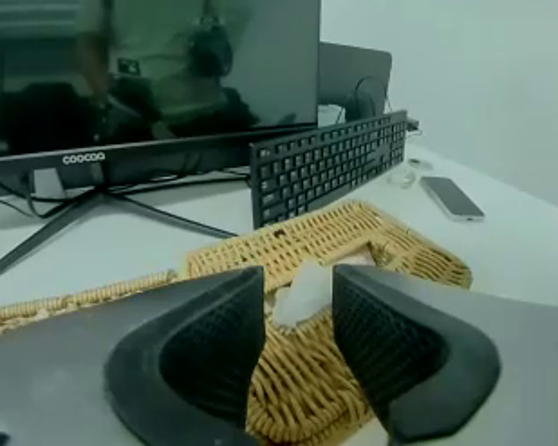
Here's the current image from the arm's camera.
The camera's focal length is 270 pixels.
Depth of the wicker box at column 405, row 248 from the viewer in inches? Round it.
Answer: approx. 8 in
Depth of the tissue at column 300, row 295 from the viewer in inches? Round it.
Answer: approx. 7 in
Depth of the surface at column 49, row 102 from the viewer in inches? Round it.
Answer: approx. 8 in
Depth of the surface at column 112, row 241 from the viewer in inches? Round it.
Answer: approx. 13 in
Depth of the surface at column 452, row 55 from the viewer in inches? Round it.
Answer: approx. 23 in
Depth of the surface at column 302, row 226 from the viewer in inches? Round it.
Answer: approx. 9 in
I'd like the distance from the camera to the surface at column 224, row 69. I need it in inches. Round it.
Answer: approx. 11 in
the depth at the surface at column 103, row 145 in inches? Round it.
Answer: approx. 10 in
